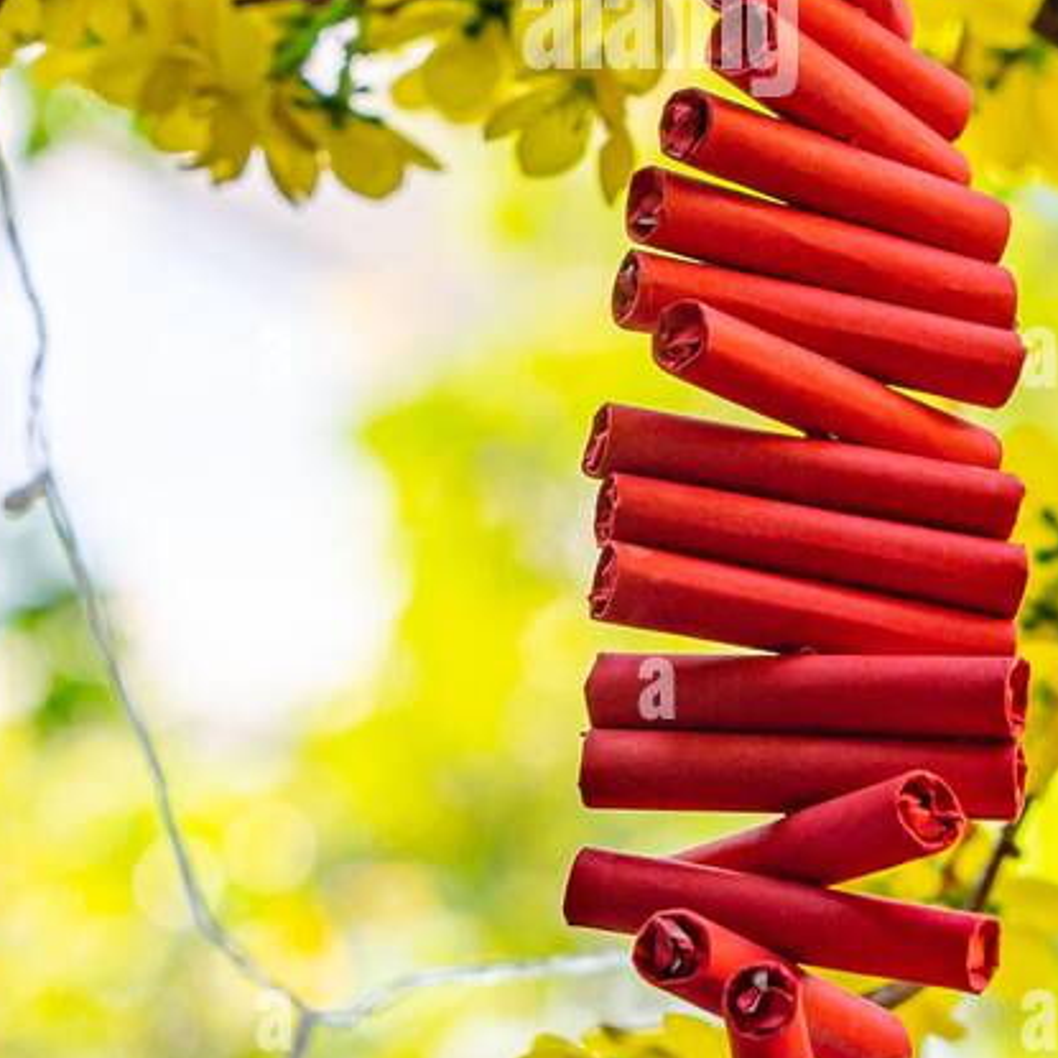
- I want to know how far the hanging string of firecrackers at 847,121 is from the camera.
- 514 millimeters.
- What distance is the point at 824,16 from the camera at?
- 510 millimeters.
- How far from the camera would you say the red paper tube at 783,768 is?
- 497 millimeters.
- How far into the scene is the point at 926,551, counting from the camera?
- 508 millimeters.
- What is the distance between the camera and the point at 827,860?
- 491 millimeters.
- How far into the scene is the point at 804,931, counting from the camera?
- 494 millimeters.
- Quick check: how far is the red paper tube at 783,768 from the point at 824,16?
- 88 millimeters.
